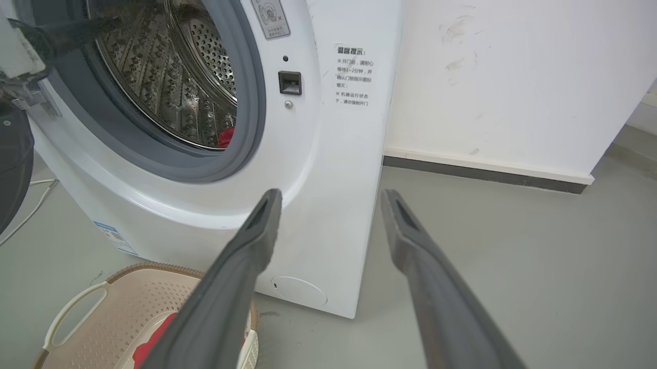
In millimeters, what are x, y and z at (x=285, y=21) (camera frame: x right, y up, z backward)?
(-36, 140, -217)

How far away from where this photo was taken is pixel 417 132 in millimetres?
857

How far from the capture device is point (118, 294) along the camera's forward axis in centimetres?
45.1

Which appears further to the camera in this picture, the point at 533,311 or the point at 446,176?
the point at 446,176

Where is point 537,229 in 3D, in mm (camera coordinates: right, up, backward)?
(609, -140, -704)

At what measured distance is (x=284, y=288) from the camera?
1.629ft

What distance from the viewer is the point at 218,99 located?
718 millimetres

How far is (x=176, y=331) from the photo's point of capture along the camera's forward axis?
0.06 m

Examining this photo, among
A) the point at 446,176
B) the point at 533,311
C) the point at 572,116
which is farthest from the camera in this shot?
the point at 446,176

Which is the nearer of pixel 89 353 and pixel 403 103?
pixel 89 353

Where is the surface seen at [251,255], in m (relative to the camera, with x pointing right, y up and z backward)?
(-0.024, -0.023, -0.079)

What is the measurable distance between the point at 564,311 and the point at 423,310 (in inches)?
28.34

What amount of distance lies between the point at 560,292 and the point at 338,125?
695 mm

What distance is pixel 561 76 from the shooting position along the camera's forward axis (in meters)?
0.64

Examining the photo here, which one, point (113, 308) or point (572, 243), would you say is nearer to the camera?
point (113, 308)

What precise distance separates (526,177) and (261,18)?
3.137 ft

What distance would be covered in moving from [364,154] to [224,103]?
609 millimetres

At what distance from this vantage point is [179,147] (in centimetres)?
44.7

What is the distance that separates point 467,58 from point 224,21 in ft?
2.27

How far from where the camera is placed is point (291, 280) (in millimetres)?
465

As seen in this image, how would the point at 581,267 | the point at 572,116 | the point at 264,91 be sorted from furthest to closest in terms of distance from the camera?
the point at 572,116 > the point at 581,267 > the point at 264,91

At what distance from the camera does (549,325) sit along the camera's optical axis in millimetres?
504

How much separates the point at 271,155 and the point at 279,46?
0.13 meters
